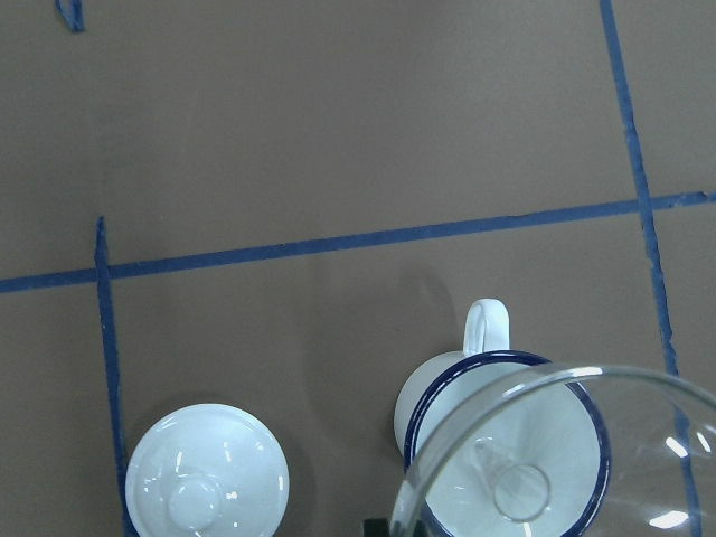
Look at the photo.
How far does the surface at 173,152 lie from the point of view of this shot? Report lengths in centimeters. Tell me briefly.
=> The surface at 173,152 lies at roughly 37.2 centimeters from the camera.
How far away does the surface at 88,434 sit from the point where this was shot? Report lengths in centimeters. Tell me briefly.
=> The range from the camera to the surface at 88,434 is 35.5 centimeters.
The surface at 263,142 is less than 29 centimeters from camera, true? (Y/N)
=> N
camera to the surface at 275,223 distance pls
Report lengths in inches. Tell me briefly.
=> In this image, the depth of the surface at 275,223 is roughly 14.7 inches.
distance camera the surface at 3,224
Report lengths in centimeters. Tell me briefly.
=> The distance from the camera to the surface at 3,224 is 36.2 centimeters.
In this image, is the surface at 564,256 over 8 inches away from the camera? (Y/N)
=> Y
